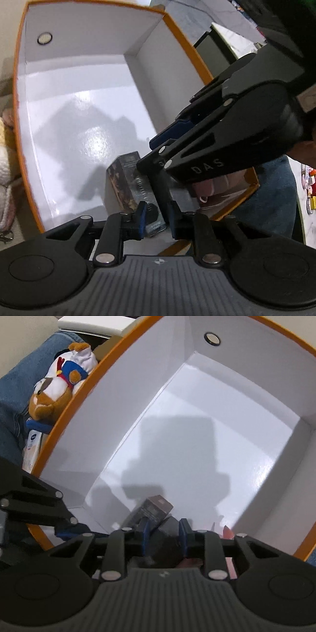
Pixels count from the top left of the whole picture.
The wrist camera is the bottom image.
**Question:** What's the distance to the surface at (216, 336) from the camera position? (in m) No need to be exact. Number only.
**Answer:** 0.15

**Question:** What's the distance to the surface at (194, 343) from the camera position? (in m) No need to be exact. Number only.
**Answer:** 0.20

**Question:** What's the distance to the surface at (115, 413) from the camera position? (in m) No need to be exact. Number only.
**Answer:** 0.20

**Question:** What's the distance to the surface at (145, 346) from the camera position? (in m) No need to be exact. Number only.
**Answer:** 0.16

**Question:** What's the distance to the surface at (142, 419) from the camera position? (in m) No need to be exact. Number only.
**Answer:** 0.23

